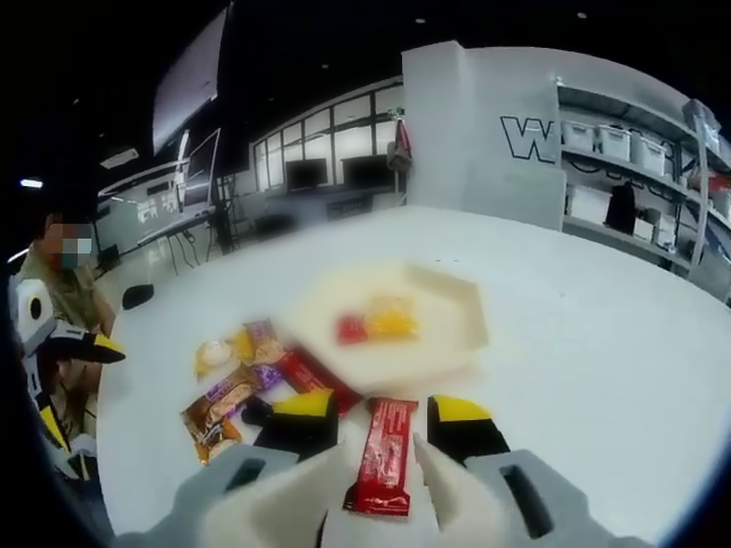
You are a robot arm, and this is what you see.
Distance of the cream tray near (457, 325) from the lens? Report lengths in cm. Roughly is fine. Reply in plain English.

It's about 25 centimetres away.

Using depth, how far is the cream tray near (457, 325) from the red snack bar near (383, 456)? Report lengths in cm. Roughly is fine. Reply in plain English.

About 17 centimetres.

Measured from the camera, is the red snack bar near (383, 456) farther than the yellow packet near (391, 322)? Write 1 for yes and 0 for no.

0

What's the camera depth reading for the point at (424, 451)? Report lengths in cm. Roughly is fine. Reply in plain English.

It's roughly 7 centimetres from the lens.

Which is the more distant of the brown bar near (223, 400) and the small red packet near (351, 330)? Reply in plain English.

The small red packet sits farther back.

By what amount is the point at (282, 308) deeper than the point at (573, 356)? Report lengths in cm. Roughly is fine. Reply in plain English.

by 12 centimetres

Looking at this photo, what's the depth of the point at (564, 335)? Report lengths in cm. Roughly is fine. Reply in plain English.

It's roughly 22 centimetres from the lens.

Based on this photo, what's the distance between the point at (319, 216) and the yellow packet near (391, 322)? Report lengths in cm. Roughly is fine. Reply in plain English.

207 centimetres or so.

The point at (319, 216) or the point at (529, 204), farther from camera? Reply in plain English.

The point at (319, 216) lies farther out.

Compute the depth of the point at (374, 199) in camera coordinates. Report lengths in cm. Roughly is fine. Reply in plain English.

Its depth is about 233 centimetres.

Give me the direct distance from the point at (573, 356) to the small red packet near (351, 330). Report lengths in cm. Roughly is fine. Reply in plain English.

That's roughly 25 centimetres.

